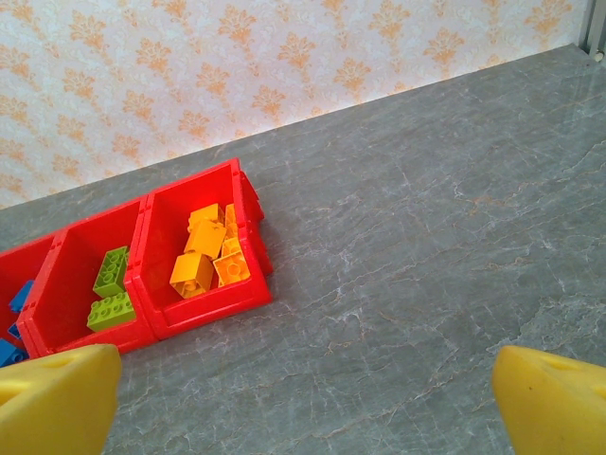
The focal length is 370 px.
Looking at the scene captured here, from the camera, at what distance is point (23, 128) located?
658 millimetres

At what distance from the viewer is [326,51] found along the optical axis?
563mm

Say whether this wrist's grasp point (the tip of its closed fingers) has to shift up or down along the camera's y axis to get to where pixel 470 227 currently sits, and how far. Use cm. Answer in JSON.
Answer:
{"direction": "up", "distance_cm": 3.2}

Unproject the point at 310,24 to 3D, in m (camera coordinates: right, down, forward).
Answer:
(0.005, -0.292, 0.536)

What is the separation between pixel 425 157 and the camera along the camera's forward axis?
45.8 centimetres

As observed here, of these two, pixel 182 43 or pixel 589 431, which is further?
pixel 182 43

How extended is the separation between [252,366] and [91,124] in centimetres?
54.8

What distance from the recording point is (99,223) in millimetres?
460

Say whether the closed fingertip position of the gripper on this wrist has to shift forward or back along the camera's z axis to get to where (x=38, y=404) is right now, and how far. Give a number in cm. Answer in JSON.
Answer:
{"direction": "back", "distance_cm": 2.7}

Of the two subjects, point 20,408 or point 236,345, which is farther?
point 236,345

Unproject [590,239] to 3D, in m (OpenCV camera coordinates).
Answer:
(0.248, 0.013, 0.321)

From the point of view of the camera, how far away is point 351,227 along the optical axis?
41.9cm

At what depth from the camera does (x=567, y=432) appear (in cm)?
6.9

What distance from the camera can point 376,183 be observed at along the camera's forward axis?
0.46m

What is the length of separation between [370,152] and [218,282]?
0.856ft

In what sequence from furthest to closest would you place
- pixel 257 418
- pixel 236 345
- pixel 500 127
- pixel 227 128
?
pixel 227 128 > pixel 500 127 > pixel 236 345 > pixel 257 418

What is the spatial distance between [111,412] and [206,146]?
0.64 meters

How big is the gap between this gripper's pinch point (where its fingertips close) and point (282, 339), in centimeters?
26.9

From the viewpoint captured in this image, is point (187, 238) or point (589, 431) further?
point (187, 238)

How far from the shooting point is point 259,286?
350 millimetres

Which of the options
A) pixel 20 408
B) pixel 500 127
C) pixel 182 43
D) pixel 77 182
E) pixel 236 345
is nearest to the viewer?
pixel 20 408

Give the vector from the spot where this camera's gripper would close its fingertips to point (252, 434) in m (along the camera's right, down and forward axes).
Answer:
(-0.045, 0.137, 0.208)

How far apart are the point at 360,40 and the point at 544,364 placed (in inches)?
22.17

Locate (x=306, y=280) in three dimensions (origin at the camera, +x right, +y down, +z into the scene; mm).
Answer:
(-1, 58, 389)

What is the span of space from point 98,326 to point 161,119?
0.38m

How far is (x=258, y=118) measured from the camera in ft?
2.10

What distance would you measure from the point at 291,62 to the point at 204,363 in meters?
0.45
